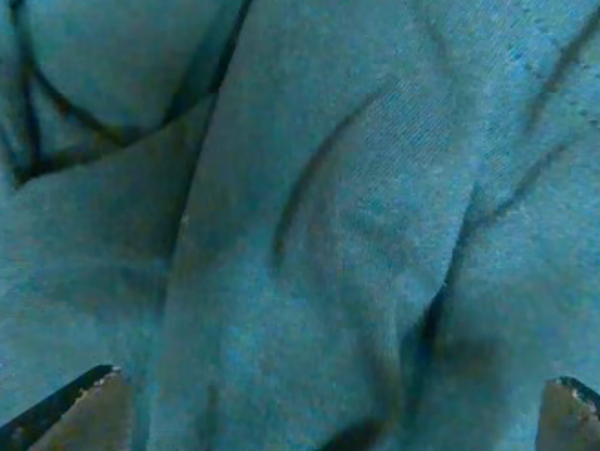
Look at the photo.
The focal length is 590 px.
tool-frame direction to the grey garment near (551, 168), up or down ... Up.
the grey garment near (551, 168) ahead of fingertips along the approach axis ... 4.0 centimeters.
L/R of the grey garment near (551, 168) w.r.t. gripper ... Right.
